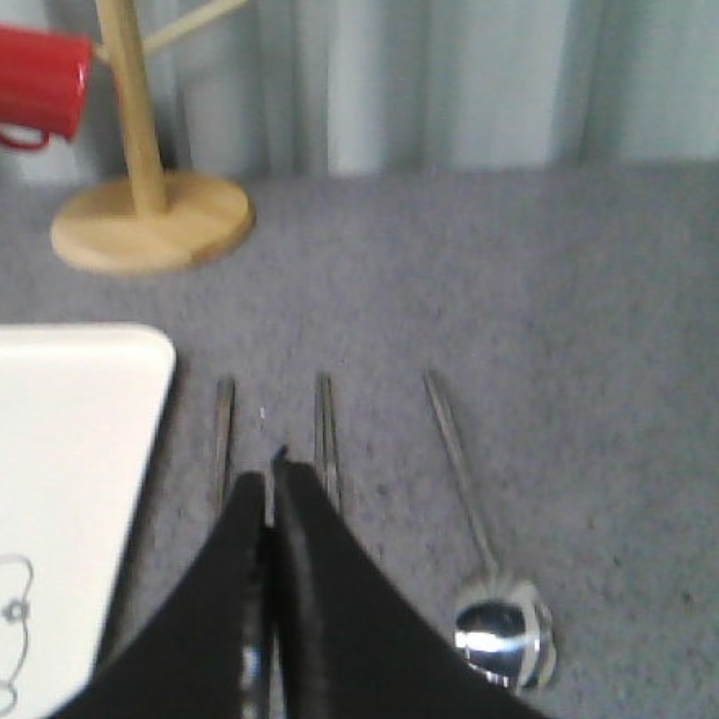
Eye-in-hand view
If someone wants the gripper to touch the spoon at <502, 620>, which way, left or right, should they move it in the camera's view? right
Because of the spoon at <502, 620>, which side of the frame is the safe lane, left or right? left
